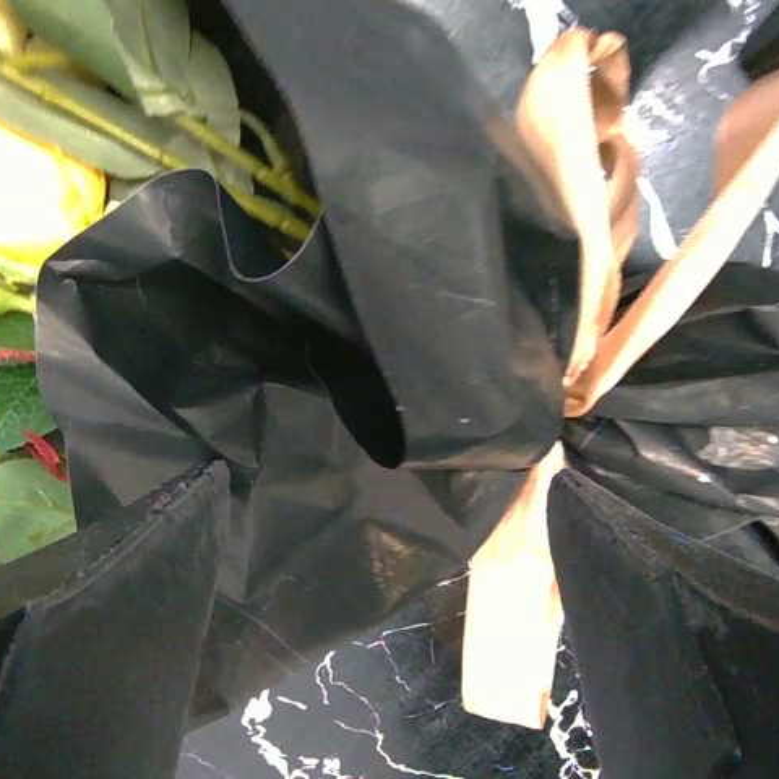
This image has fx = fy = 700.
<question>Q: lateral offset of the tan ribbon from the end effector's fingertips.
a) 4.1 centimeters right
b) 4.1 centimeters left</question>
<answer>a)</answer>
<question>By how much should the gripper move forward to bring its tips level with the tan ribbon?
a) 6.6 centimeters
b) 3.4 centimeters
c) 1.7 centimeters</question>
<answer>a)</answer>
